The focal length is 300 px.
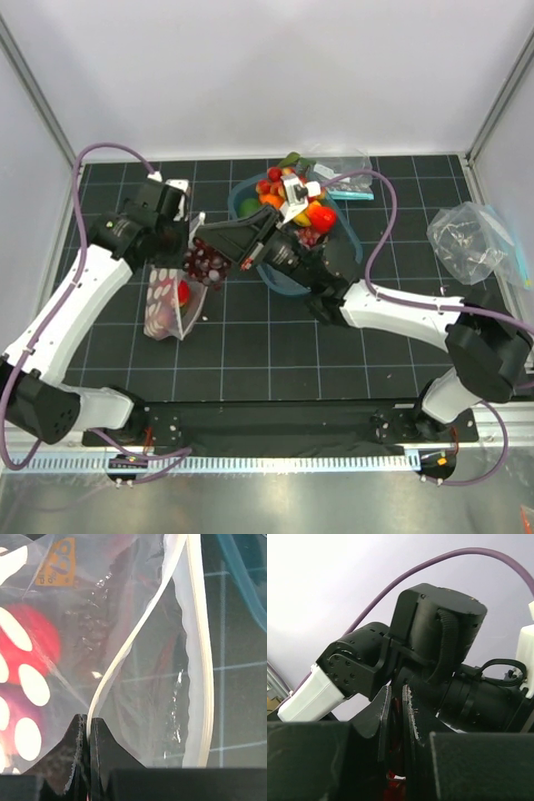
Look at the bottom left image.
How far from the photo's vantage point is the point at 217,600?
35.6 cm

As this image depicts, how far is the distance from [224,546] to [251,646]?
0.15 meters

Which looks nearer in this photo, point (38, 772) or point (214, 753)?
point (38, 772)

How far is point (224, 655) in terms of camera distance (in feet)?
1.23

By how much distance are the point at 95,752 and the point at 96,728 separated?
2.5 centimetres

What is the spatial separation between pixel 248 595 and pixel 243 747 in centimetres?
21.6

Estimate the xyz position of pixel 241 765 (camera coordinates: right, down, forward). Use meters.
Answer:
(0.142, 0.130, 0.416)

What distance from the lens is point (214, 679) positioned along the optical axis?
0.38 m

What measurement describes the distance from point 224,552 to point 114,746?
0.735ft

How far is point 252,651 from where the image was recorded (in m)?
0.38

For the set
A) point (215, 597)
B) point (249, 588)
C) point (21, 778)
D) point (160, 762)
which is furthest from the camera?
point (160, 762)

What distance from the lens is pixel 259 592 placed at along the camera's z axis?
363mm

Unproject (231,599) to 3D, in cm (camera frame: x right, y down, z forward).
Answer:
(10.8, -7.6, 35.9)

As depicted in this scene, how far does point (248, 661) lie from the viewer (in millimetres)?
381

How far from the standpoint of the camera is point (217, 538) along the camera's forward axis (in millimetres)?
266

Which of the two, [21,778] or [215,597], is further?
[215,597]

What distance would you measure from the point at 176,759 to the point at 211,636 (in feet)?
0.52

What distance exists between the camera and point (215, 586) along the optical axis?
35.1cm

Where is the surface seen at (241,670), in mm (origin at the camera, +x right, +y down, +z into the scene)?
(129, 4, 382)

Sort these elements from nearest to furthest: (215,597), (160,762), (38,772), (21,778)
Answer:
(21,778) < (38,772) < (215,597) < (160,762)

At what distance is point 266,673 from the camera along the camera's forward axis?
1.278 feet

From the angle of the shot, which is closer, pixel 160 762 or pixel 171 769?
pixel 171 769

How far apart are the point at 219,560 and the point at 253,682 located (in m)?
0.15
